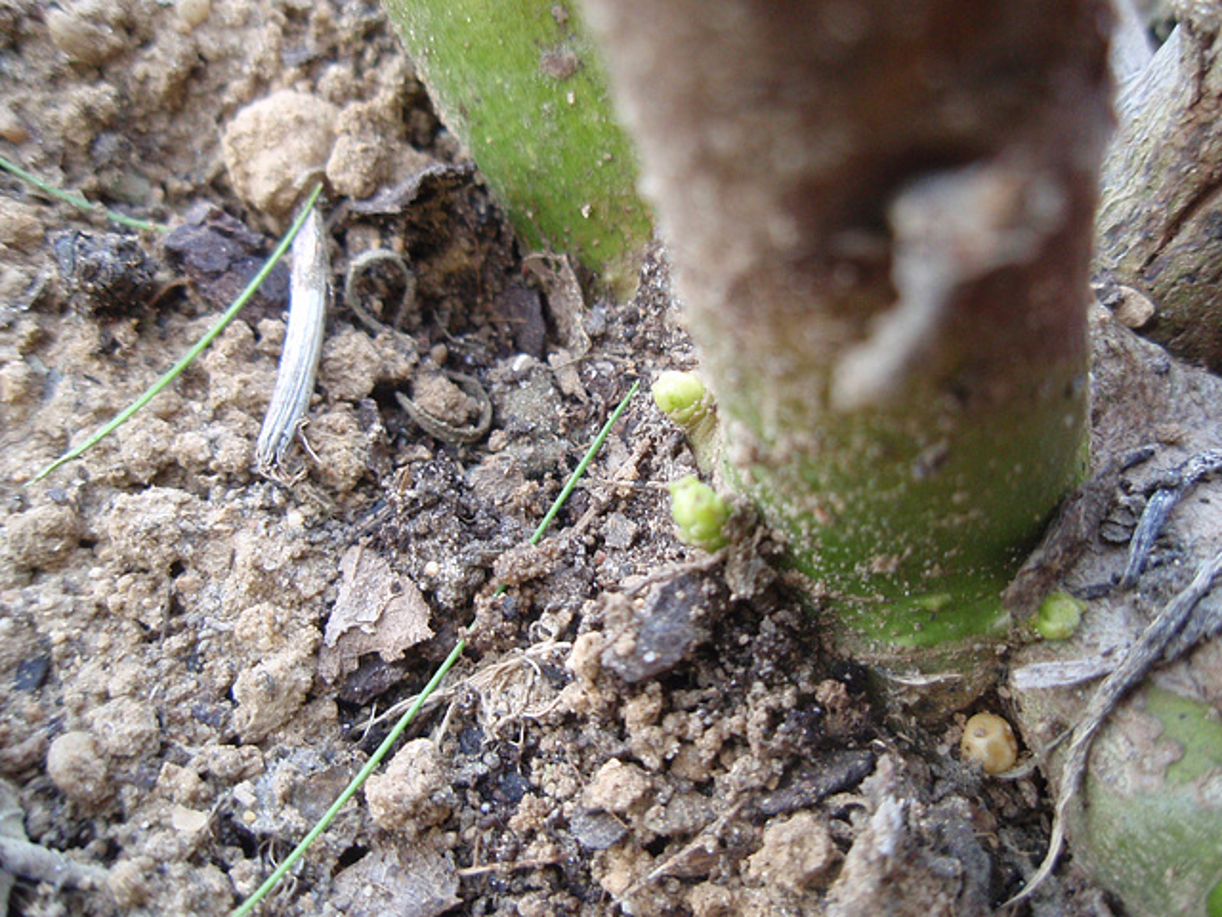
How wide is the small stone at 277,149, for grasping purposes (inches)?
Around 0.4 inches across.
